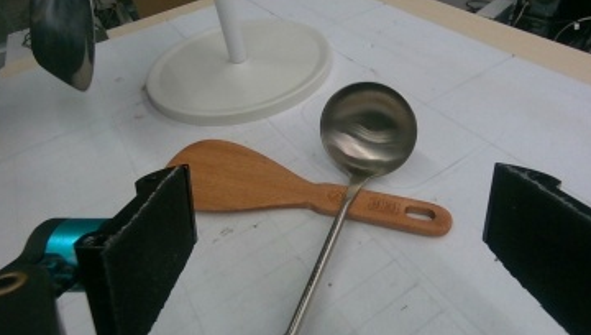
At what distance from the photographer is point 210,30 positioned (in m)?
0.47

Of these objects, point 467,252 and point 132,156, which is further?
point 132,156

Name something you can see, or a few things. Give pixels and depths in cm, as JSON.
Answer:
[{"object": "ladle", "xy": [365, 128], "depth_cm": 25.6}]

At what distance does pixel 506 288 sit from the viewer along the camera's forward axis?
20.1 cm

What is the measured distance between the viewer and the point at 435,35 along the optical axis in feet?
1.36

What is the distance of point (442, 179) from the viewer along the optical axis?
0.26 meters

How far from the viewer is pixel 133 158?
32.5cm

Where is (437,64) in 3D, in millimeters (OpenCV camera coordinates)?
(149, -108, 371)

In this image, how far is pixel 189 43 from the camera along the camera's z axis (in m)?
0.45

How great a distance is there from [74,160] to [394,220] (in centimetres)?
29.1

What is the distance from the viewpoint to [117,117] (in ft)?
1.23

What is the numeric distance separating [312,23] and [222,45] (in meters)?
0.13

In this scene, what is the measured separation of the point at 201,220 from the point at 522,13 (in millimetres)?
1592

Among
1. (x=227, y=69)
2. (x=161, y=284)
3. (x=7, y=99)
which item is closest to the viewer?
(x=161, y=284)

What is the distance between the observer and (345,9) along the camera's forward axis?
19.57 inches

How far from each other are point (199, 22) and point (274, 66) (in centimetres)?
21.1

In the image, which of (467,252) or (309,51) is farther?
(309,51)

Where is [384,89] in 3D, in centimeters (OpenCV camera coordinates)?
(6.1, -5.3, 24.2)
